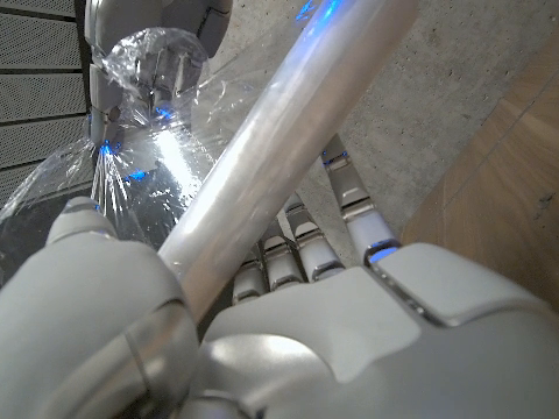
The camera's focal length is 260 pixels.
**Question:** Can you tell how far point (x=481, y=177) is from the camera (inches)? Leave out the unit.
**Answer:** 18.6

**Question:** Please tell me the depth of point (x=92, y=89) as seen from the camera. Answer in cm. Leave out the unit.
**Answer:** 18.2

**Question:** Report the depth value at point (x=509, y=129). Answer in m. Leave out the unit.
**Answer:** 0.486

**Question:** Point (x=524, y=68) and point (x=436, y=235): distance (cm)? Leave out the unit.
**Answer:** 41.3

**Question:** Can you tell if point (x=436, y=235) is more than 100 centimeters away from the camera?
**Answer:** No

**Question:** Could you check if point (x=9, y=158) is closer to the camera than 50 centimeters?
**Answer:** No

